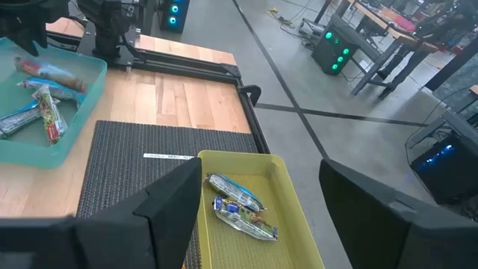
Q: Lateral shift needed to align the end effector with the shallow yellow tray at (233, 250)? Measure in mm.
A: Left by 20 millimetres
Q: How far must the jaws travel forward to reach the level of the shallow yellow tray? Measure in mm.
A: Approximately 219 millimetres
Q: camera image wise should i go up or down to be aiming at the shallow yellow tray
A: Down
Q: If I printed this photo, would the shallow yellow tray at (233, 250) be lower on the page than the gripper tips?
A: Yes
